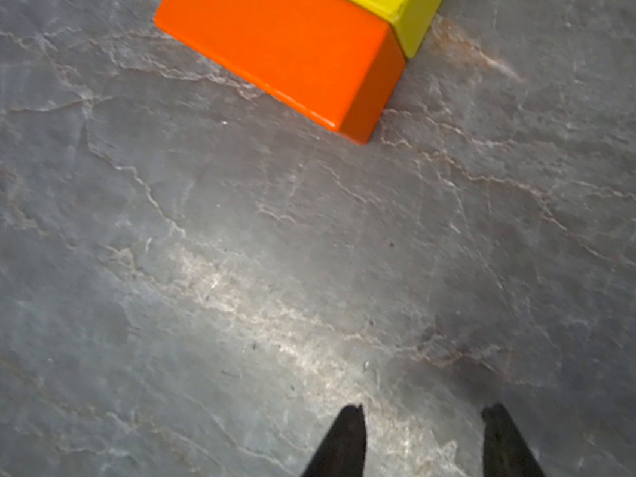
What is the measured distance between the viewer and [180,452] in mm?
161

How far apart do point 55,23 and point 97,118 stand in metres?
0.037

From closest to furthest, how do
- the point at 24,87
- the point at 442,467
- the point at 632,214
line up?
the point at 632,214 → the point at 442,467 → the point at 24,87

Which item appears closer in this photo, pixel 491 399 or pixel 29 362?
pixel 491 399

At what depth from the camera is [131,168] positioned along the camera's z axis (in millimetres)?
161

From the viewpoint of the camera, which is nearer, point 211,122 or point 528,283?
point 528,283

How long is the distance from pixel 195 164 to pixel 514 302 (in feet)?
0.381

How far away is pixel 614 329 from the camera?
0.354ft

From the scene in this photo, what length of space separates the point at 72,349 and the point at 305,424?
89mm

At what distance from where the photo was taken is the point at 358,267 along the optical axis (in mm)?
135

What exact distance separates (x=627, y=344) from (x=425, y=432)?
6.9cm

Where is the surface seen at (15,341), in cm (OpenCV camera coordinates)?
(-10.5, 3.4, 18.1)

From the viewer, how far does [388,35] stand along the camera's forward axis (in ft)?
0.327

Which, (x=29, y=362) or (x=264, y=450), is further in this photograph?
(x=29, y=362)

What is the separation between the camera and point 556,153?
110 mm

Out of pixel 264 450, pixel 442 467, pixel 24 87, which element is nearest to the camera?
pixel 442 467

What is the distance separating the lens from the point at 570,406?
11.4 centimetres

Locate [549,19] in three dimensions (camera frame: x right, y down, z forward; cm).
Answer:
(7.2, -6.4, 10.8)

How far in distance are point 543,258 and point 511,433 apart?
0.056 m

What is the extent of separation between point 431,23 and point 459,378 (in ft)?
0.351

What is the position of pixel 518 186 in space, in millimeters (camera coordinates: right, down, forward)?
(63, -15, 115)

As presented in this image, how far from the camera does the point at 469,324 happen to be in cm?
12.3

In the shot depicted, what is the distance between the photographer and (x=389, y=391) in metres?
0.134
